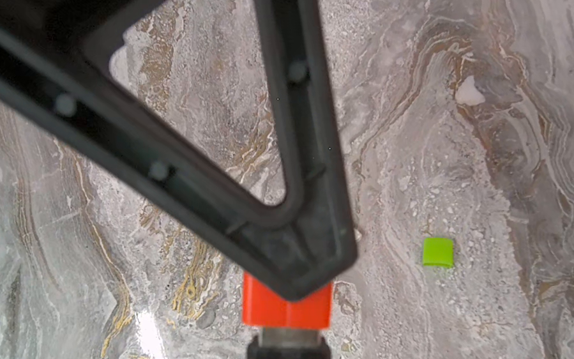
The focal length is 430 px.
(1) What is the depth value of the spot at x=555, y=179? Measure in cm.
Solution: Its depth is about 28.3 cm.
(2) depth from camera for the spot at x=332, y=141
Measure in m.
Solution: I'd estimate 0.070 m.
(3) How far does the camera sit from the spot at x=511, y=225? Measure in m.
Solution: Roughly 0.277 m from the viewpoint.
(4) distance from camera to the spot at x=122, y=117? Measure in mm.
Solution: Depth: 64 mm.
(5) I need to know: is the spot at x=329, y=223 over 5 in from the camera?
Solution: No.
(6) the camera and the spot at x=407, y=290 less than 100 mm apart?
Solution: No.
